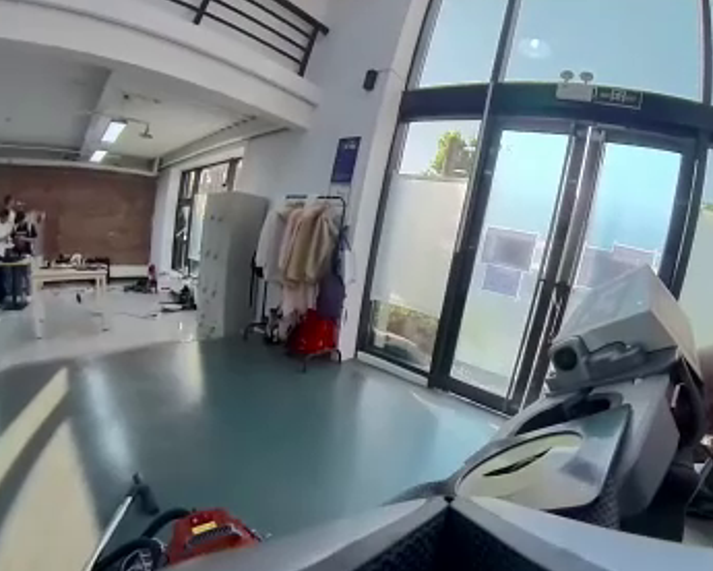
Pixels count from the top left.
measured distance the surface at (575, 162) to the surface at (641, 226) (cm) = 68
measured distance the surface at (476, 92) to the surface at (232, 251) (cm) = 295
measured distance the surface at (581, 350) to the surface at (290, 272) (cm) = 265
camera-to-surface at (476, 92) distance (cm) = 242
